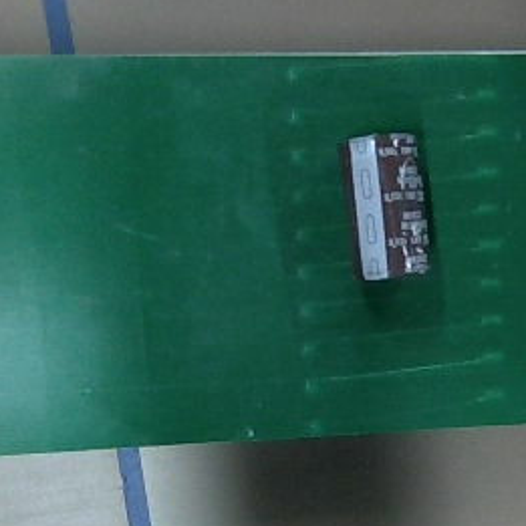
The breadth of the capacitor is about 0.03m.
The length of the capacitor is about 0.05m.
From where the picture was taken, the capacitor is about 0.36m away.
